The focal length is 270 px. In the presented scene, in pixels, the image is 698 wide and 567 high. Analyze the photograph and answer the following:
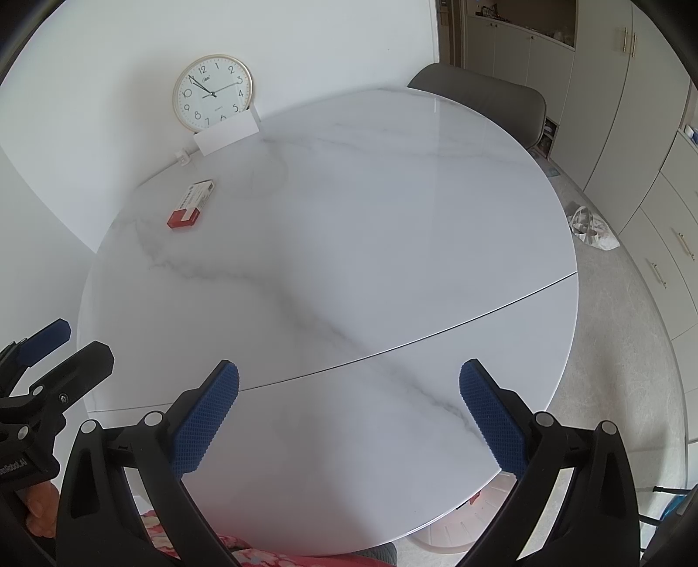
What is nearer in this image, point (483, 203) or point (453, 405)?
point (453, 405)

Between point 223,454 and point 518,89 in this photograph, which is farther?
point 518,89

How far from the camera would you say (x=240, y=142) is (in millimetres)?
650

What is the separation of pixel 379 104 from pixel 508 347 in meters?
0.688

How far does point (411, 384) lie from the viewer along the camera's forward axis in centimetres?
29.1

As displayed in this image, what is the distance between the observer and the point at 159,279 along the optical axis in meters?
0.445

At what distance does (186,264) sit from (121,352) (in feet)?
0.765

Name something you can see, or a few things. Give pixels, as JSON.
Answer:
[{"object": "plastic bag", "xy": [591, 229]}, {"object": "white basket", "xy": [458, 519]}]

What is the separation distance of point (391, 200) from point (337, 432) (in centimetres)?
35.7

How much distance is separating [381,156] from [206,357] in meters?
0.483

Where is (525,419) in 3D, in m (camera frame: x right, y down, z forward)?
(0.053, 0.039, 0.061)

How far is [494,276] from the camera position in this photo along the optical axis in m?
0.336

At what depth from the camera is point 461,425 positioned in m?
0.258

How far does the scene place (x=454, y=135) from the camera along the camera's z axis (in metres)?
0.505

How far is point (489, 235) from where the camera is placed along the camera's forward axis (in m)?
0.368

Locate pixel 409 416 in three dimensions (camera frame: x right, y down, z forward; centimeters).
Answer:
(6.9, 14.4, 27.5)

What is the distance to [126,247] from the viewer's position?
535 mm

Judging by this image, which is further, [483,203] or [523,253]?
[483,203]
